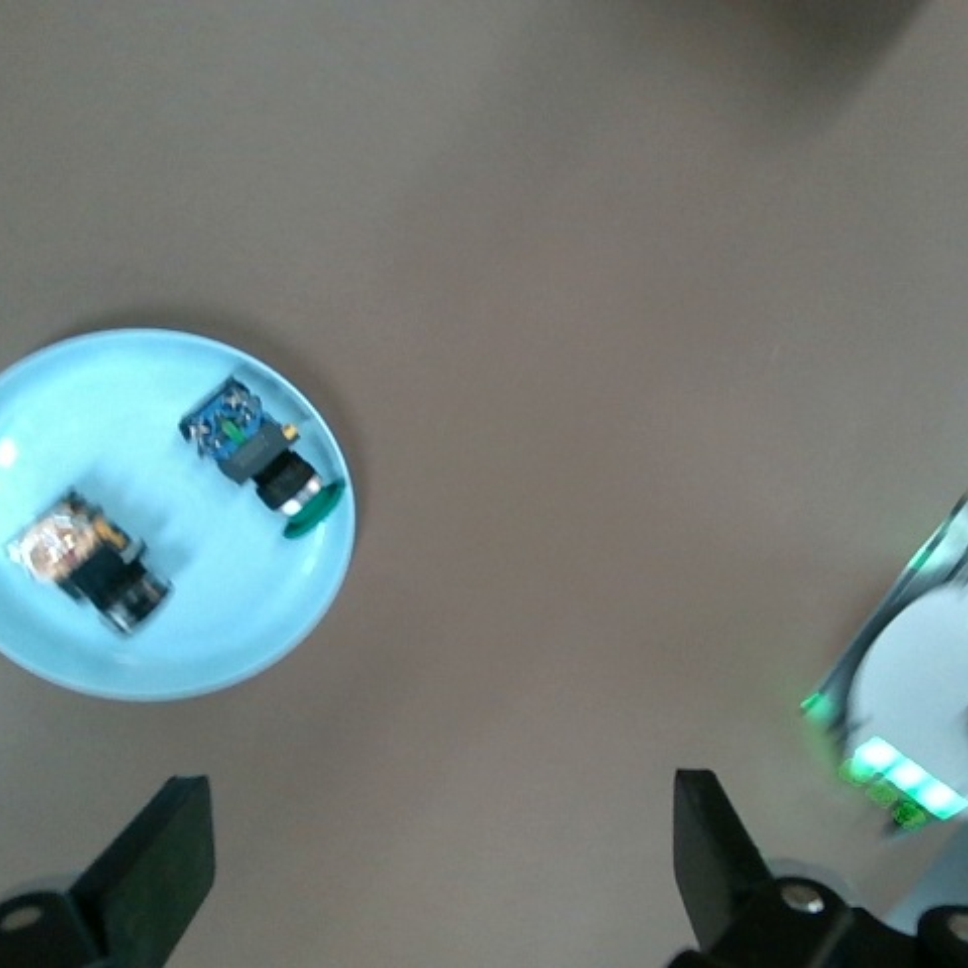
1. With sorted(objs, key=lambda o: -o.x), would the blue plate at [7, 424] appear before or after a detection at the image's centre column?
after
2. To tow the orange switch at [91, 563] further from the centre of the photo, which side of it should the rope be tied to, left or right?
left
